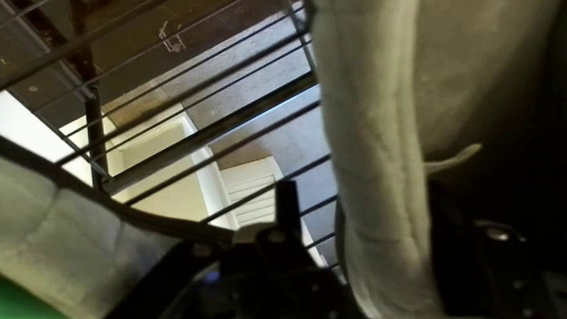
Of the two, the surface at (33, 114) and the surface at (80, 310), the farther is the surface at (33, 114).
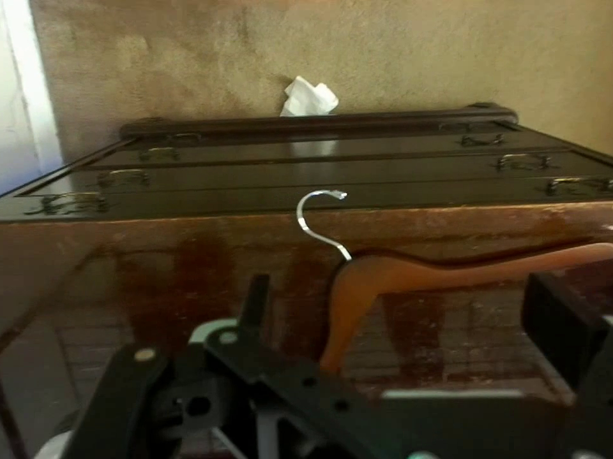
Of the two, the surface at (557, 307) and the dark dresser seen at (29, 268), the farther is the dark dresser seen at (29, 268).
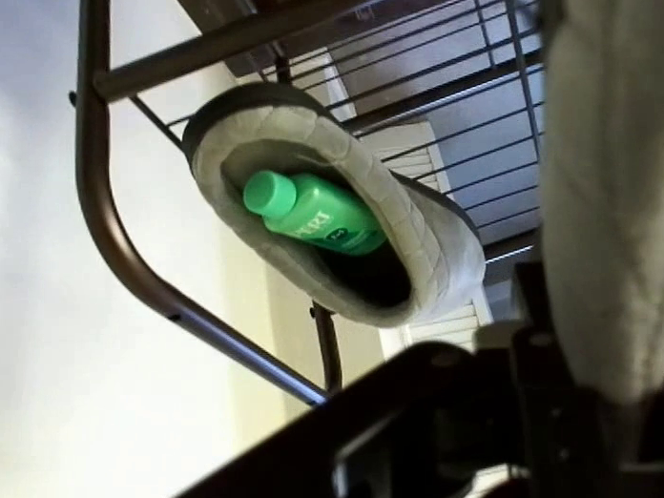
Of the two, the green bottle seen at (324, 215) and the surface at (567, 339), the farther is the green bottle seen at (324, 215).
